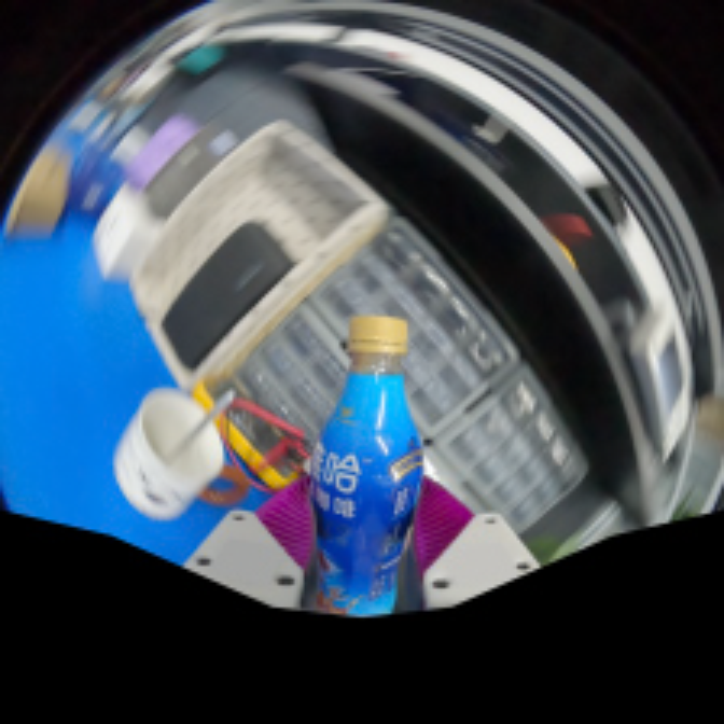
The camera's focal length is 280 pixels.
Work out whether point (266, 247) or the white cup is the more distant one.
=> point (266, 247)
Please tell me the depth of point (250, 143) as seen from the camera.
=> 301 mm.
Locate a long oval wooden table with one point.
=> This photo doesn't show any long oval wooden table.
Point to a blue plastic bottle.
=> (363, 486)
